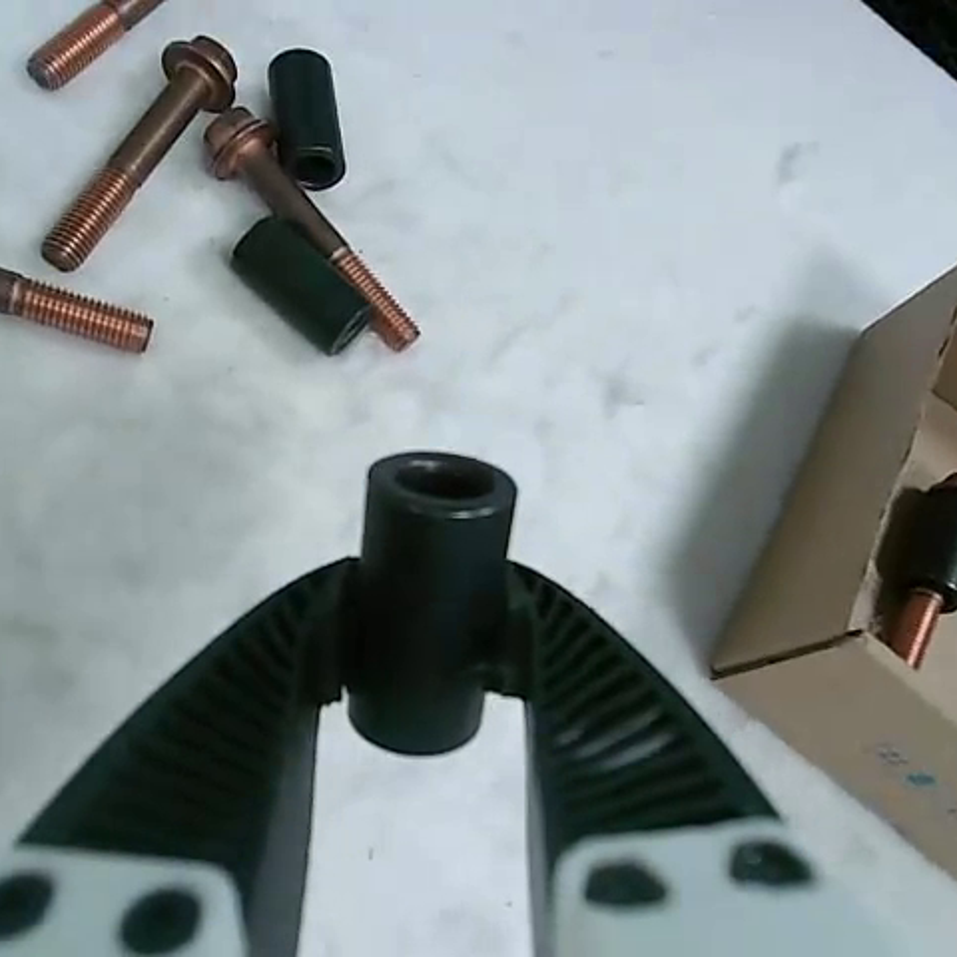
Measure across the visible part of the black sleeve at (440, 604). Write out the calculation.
Real size ~ 2.1 cm
Edges: (347, 600), (506, 607)
Size in pixels = sqrt((506 - 347)**2 + (607 - 600)**2) = 159 px
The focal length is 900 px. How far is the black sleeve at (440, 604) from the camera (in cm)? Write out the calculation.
Distance from the camera = focal length * real size / size in pixels = 900 * 2.1 / 159 = 11.9 cm
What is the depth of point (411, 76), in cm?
28.8
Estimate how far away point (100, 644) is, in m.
0.18
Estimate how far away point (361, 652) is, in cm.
12.0
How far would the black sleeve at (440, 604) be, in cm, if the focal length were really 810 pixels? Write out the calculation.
Distance from the camera = focal length * real size / size in pixels = 810 * 2.1 / 159 = 10.7 cm
